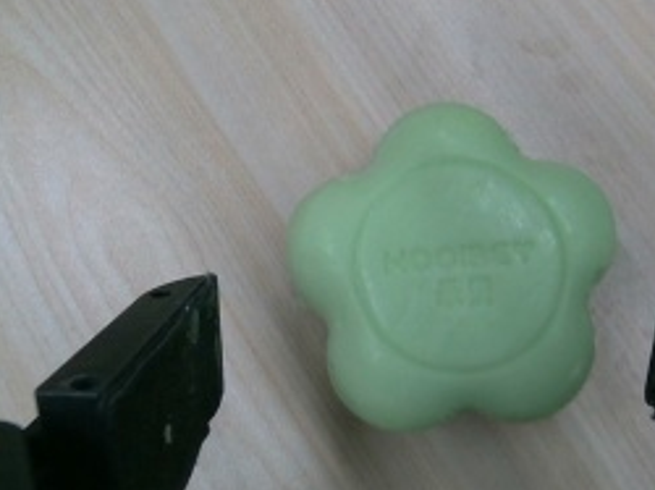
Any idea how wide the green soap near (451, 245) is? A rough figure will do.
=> 6 cm
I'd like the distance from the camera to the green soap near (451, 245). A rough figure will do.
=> 10 cm
